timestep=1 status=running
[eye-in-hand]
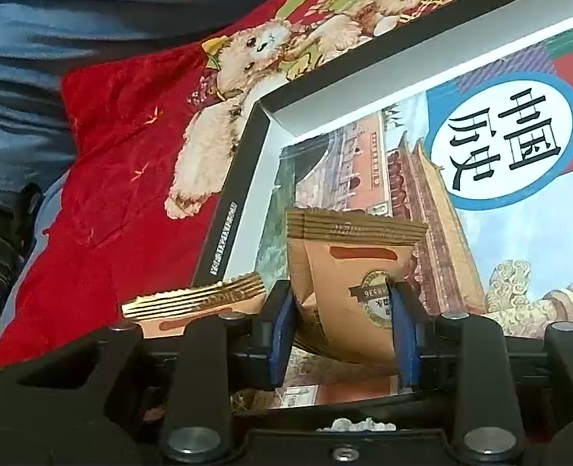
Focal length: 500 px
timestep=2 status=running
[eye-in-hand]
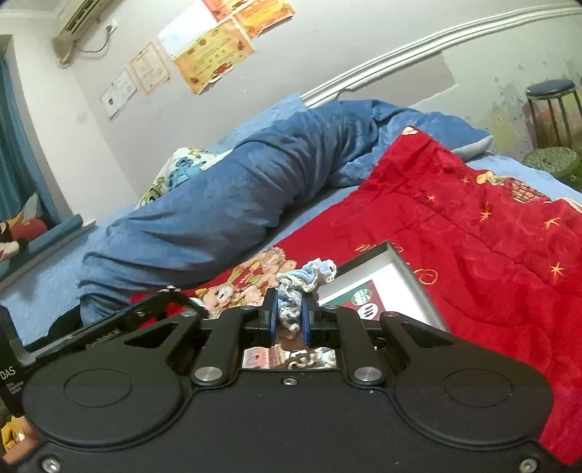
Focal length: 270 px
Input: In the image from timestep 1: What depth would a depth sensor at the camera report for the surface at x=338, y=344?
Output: 5.2 in
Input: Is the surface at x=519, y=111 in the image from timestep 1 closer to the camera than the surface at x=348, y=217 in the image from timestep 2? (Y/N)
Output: Y
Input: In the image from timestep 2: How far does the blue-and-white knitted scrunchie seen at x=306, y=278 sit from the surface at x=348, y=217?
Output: 20.3 in
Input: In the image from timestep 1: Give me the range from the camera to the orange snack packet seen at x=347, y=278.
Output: 5.3 in
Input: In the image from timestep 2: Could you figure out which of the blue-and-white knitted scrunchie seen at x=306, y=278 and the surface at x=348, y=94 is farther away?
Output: the surface at x=348, y=94
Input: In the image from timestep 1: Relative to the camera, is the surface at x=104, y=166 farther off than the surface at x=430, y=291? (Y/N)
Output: Y
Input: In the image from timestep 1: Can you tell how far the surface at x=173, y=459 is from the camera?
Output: 2.3 in
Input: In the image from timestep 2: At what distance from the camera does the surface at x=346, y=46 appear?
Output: 40.3 in
